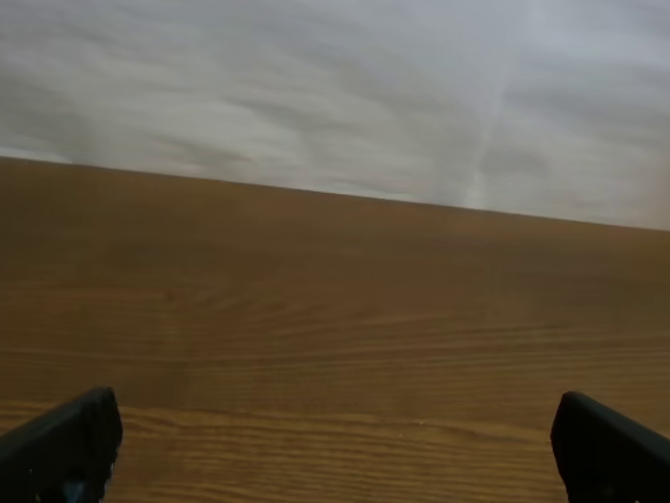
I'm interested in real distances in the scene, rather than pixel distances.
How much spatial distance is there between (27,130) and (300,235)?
1.256ft

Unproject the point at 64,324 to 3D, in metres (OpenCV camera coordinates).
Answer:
(-0.206, 0.056, 0.341)

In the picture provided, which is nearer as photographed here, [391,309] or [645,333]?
[391,309]

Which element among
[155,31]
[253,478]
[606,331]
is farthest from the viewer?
[155,31]

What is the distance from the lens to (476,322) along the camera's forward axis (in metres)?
0.426

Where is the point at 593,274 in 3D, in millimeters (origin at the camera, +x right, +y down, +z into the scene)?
(312, 28, 545)

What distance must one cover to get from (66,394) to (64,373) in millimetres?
20

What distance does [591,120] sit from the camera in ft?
2.000

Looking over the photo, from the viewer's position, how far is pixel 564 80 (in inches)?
22.85

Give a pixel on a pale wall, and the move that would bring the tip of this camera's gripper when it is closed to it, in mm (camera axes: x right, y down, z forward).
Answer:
(311, 84), offset (-28, -245, 470)

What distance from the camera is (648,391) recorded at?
0.377m

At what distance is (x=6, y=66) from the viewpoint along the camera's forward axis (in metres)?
0.529

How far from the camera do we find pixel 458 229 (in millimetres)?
596

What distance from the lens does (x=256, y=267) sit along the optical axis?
0.448m

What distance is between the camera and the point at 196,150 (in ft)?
1.967

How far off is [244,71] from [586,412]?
1.816 ft

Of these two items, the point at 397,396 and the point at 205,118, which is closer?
the point at 397,396

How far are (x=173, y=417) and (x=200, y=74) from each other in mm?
422
